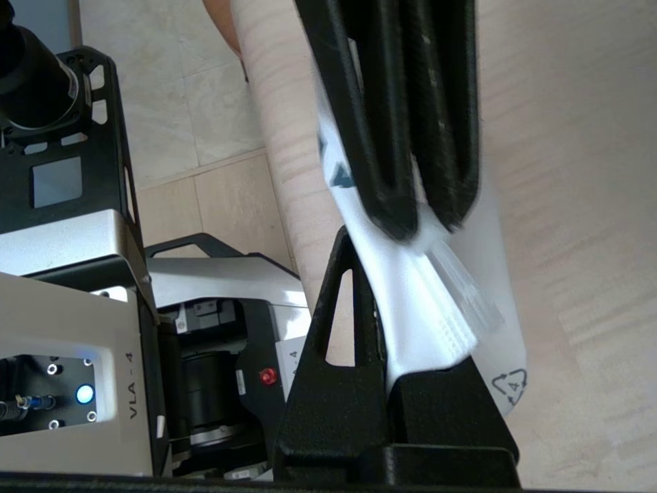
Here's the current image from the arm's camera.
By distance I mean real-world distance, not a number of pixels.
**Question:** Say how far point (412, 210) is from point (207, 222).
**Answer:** distance from point (412, 210) to point (207, 222) is roughly 1179 millimetres

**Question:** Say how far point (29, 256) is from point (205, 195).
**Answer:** distance from point (29, 256) to point (205, 195) is roughly 793 millimetres

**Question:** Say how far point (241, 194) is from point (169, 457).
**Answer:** distance from point (241, 194) to point (169, 457) is roughly 854 millimetres

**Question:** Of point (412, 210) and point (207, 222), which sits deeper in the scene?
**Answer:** Between point (412, 210) and point (207, 222), the greater distance from the camera belongs to point (207, 222).

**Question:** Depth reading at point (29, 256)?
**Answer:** The photo places point (29, 256) at a depth of 464 millimetres.

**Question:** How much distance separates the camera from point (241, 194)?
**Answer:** From where the picture was taken, point (241, 194) is about 1219 millimetres away.

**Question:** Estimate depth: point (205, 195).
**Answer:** The estimated depth of point (205, 195) from the camera is 1242 millimetres.

